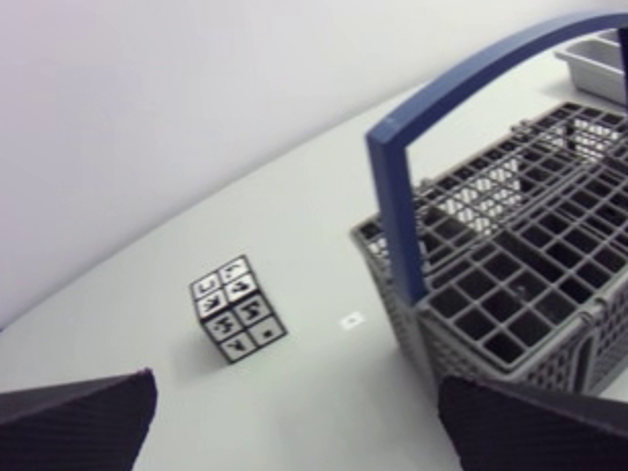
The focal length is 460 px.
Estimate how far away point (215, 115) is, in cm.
64.6
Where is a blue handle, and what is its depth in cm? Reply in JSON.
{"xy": [441, 96], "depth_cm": 17.6}
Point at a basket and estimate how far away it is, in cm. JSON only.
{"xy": [535, 251], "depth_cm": 21.4}
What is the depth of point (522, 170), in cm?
26.5
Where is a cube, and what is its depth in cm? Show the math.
Position in the image: (231, 304)
Opposite edges: (213, 272), (255, 349)
Size in pixels = √((255 - 213)² + (349 - 272)²) = 88 px
Physical size ≈ 7.8 cm
Depth = focal length × physical size / size in pixels = 460 × 7.8 / 88 = 40.8 cm
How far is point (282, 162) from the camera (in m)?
0.681
